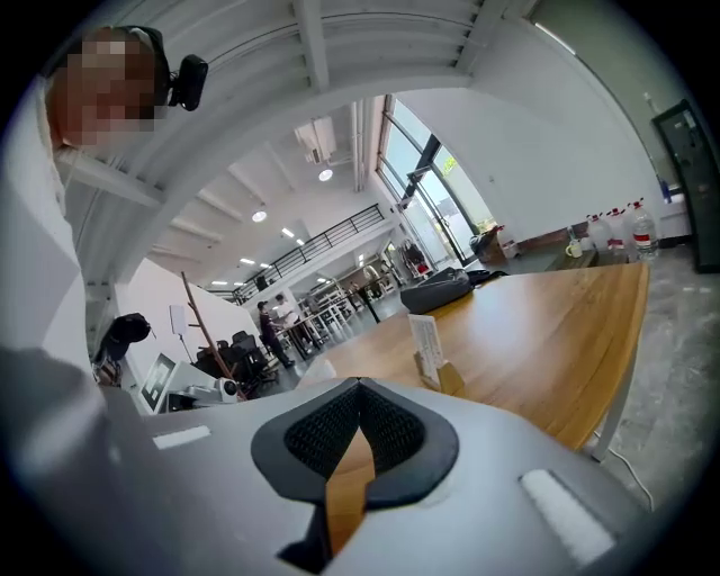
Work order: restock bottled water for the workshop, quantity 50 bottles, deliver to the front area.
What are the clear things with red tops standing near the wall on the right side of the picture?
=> They are large clear plastic bottles with red caps and labels.
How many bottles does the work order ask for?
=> 50 bottles
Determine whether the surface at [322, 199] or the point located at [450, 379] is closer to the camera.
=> the point located at [450, 379]
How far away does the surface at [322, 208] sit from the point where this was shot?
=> around 6.18 meters
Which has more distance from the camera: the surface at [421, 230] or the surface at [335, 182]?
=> the surface at [335, 182]
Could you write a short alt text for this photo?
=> Fisheye view from a gripper facing a wooden table in a bright, high-ceilinged workspace with people in the background.
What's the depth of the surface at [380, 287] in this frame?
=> around 5.99 meters
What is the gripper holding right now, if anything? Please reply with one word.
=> Nothing
